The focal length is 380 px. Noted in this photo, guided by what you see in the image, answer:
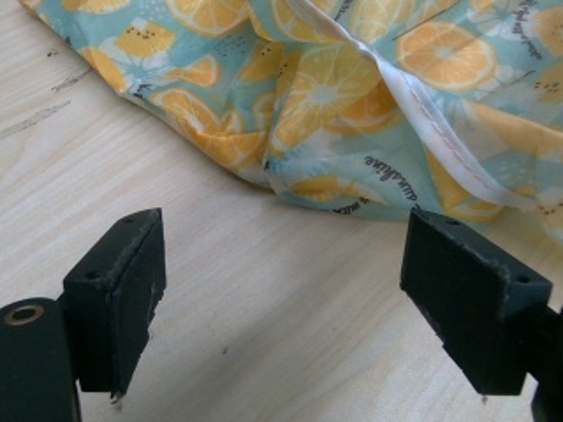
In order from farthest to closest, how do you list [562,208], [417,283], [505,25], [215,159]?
[505,25]
[215,159]
[562,208]
[417,283]

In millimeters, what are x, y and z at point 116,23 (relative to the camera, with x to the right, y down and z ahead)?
(-83, -95, 186)

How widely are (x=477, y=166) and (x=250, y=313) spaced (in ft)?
0.325

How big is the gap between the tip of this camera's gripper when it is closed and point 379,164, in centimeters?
4.8

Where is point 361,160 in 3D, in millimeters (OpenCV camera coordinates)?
(28, -18, 139)

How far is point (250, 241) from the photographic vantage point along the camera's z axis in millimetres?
167

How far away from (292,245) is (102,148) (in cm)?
10.2

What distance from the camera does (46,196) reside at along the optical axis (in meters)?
0.167

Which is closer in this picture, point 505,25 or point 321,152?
point 321,152

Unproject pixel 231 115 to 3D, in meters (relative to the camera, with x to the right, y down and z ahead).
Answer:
(-0.022, -0.042, 0.165)

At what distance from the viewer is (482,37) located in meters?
0.223

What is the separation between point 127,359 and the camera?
0.074m

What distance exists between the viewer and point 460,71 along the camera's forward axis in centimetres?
21.1

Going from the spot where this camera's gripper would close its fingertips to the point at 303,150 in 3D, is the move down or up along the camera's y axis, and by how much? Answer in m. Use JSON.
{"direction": "up", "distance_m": 0.030}

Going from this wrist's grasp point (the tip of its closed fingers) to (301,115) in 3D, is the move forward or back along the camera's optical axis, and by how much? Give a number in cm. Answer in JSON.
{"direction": "forward", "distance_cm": 2.7}

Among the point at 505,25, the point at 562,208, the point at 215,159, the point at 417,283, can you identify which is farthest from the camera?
the point at 505,25

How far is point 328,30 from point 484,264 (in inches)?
4.02

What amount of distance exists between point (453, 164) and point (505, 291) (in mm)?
69

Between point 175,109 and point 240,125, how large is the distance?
1.18 inches

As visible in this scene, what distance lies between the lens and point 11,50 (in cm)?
19.8

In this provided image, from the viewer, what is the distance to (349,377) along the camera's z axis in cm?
14.9

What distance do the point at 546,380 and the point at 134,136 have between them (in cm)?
17.6

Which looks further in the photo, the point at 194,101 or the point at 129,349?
the point at 194,101

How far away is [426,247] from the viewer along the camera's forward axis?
9.6 centimetres

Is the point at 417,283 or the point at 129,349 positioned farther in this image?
the point at 417,283

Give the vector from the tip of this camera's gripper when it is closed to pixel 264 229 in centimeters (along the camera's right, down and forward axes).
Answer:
(-0.8, 0.1, 5.5)

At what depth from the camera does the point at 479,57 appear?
0.216m
